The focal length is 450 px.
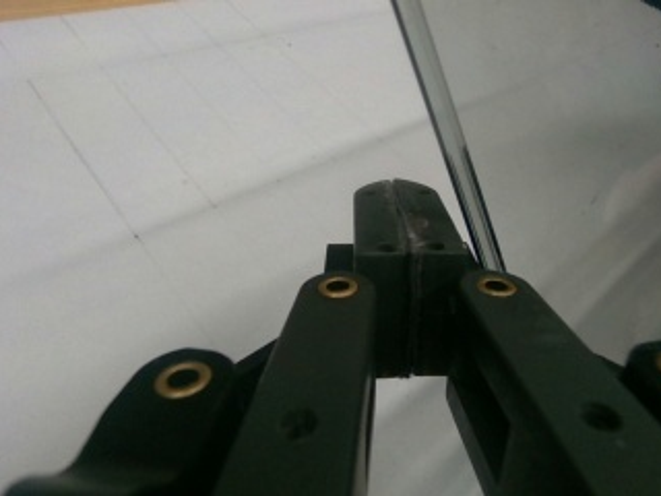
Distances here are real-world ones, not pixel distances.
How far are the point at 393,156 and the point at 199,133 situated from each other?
0.09 meters

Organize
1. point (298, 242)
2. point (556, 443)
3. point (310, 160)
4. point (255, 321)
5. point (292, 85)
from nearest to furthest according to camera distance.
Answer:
point (556, 443) < point (255, 321) < point (298, 242) < point (310, 160) < point (292, 85)

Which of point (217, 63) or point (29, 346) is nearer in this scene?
point (29, 346)

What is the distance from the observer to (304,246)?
17.4cm

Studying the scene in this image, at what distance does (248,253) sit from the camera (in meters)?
0.17

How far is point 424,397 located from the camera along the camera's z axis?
14.4 cm

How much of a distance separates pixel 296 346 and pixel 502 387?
1.16 inches

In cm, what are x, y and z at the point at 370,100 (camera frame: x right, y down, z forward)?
(2.2, -8.1, 24.5)

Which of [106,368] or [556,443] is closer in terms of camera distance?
[556,443]

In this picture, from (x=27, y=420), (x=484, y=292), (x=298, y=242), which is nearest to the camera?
(x=484, y=292)

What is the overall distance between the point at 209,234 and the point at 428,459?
4.26 inches

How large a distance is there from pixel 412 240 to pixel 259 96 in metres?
0.17

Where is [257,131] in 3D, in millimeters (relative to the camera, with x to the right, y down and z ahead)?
(-34, -54, 211)

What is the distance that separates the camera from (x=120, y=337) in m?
0.14

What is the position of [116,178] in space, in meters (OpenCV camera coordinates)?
(-0.082, -0.027, 0.179)

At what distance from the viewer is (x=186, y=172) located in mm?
188

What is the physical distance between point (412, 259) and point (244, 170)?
0.13 metres

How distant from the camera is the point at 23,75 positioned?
0.21 meters

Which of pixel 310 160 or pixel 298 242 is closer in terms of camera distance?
pixel 298 242

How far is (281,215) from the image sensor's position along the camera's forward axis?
182 millimetres

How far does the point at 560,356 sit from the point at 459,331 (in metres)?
0.02

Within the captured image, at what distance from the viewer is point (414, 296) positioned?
0.280 ft

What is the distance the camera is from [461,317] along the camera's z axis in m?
0.08
